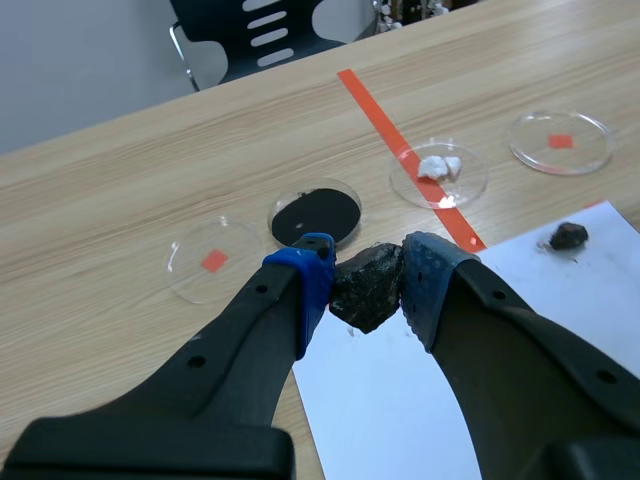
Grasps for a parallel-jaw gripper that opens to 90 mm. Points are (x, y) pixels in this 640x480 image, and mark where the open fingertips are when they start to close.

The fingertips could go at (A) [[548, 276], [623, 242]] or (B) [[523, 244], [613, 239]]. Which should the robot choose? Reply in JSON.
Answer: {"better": "B", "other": "misses"}

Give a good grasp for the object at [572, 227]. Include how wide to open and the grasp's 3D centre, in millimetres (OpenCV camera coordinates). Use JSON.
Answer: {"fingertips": [[560, 265], [569, 219]], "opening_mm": 49, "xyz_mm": [195, -5, 314]}

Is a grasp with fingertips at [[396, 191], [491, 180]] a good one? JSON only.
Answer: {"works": false, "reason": "misses"}

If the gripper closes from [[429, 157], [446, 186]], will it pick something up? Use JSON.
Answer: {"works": true}

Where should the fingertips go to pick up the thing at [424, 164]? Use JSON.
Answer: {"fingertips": [[397, 178], [481, 162]]}

